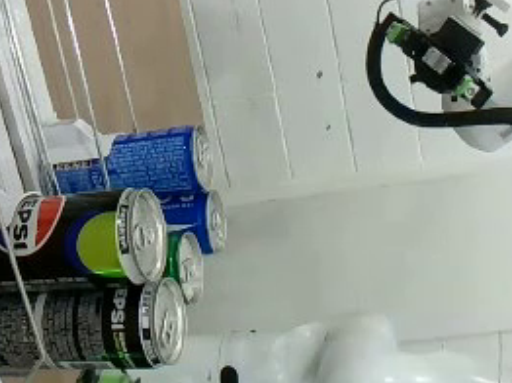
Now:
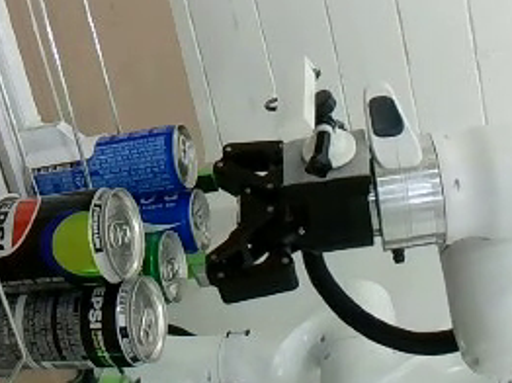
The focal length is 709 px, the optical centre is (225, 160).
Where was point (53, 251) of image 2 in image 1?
[78, 250]
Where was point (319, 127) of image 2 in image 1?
moved
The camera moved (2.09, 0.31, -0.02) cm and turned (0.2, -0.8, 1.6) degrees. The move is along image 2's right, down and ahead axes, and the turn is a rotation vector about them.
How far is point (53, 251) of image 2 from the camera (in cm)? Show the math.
Same point in image 1: (78, 250)
Lens distortion: small
Without the rotation = (78, 250) rotated by (-0.2, 0.8, -1.6) degrees = (91, 256)
Disparity in x = 91 - 53 = 38 px
Pixels from centre = 91 - 225 = -134 px
Depth = (focal length * move right - pixels from centre * move ahead) / disparity = (709 * 2.09 - (-134) * (-0.02)) / 38 = (1481.81 - 2.68) / 38 = 1479.13 / 38 = 38.9 cm
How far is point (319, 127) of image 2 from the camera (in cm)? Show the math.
Same point in image 1: it moved, so can't triangulate
Depth by eye: about 48.2 cm
